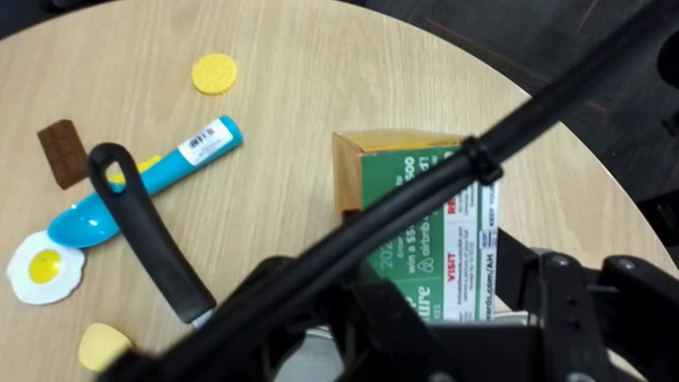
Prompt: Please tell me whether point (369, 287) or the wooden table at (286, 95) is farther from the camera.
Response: Farther: the wooden table at (286, 95)

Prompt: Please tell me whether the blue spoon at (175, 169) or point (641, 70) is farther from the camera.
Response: Farther: point (641, 70)

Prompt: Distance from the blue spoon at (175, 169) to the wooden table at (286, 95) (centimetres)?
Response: Around 12.8 centimetres, point to point.

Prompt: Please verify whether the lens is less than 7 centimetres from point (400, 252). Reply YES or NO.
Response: NO

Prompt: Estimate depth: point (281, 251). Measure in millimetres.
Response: 351 millimetres from the camera.

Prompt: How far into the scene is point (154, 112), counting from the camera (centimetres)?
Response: 39.2 centimetres or so.

